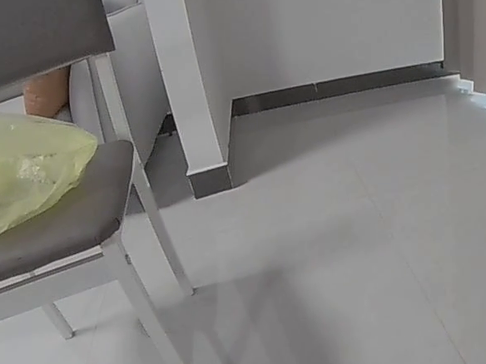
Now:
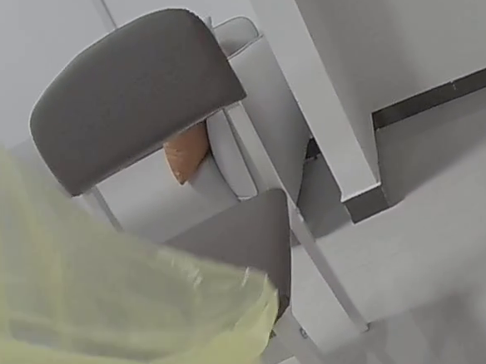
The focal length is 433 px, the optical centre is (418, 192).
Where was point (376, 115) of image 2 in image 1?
[236, 103]
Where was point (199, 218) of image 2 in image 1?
hidden
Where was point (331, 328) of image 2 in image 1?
[158, 285]
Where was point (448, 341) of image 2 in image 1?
[265, 309]
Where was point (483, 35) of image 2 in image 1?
[352, 46]
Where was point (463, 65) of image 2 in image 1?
[327, 70]
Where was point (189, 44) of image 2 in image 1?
out of view
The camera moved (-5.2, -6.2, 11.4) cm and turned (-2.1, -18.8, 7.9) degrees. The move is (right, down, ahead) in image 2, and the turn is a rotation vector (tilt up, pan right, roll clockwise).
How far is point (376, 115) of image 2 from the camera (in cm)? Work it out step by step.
Same point in image 1: (236, 103)
Lens distortion: too large to triangulate
Depth by eye ≈ 202.7 cm
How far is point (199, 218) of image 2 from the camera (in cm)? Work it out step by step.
Same point in image 1: hidden, so can't triangulate
Depth by eye ≈ 127.3 cm
